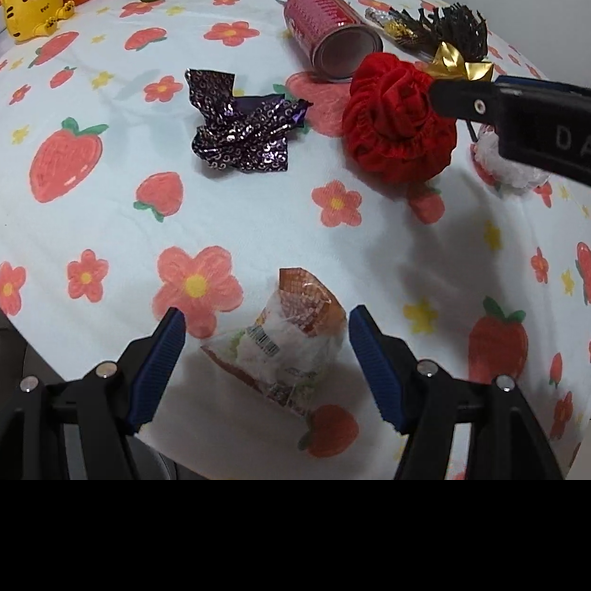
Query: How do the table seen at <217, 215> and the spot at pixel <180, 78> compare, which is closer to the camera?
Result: the table seen at <217, 215>
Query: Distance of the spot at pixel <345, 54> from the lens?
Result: approximately 20.1 cm
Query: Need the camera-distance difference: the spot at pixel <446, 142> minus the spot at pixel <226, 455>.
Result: approximately 3.1 cm
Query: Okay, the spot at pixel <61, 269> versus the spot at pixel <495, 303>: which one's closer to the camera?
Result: the spot at pixel <61, 269>
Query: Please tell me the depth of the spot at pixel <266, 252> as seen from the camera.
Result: approximately 17.1 cm
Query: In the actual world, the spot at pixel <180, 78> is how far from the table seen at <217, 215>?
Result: approximately 14.2 cm
